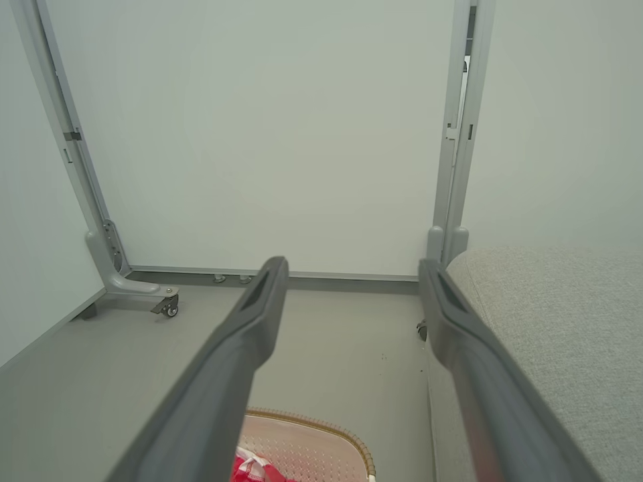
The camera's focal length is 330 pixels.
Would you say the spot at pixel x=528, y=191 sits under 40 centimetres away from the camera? no
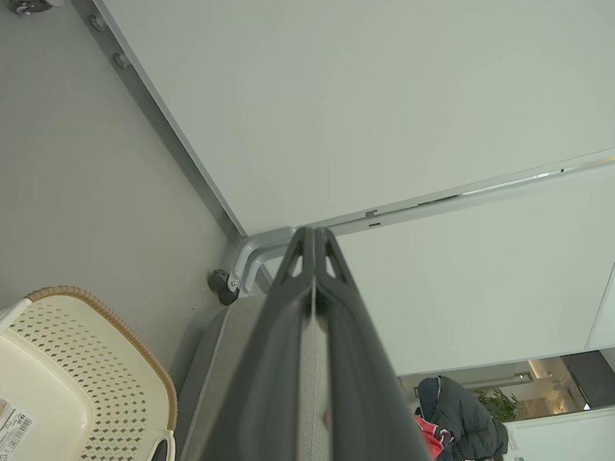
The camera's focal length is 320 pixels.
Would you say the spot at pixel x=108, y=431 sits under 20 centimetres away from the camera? no
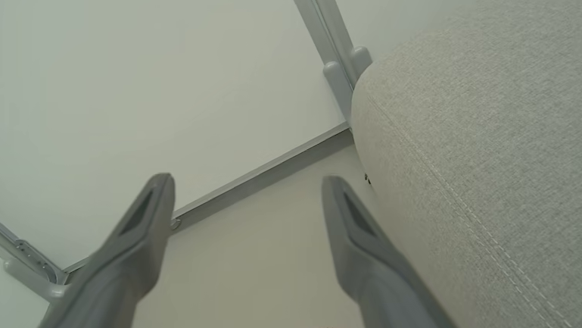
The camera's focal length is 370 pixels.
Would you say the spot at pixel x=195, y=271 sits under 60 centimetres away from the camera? no
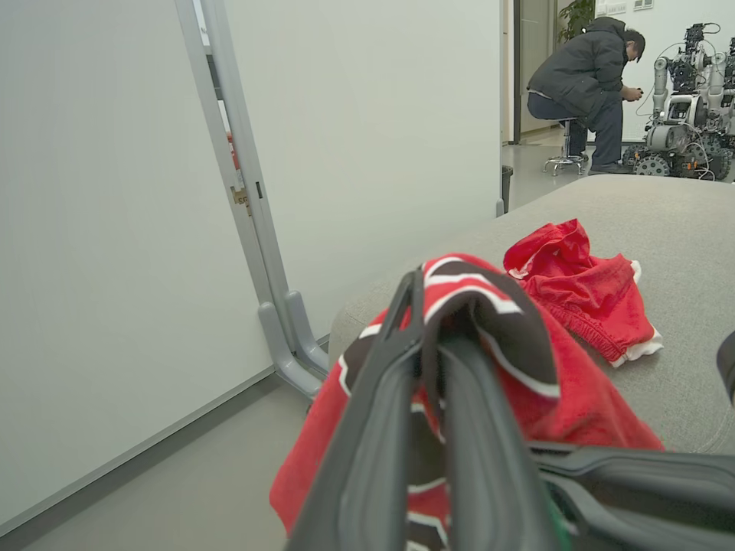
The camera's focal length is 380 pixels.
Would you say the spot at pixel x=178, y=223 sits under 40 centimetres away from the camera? no
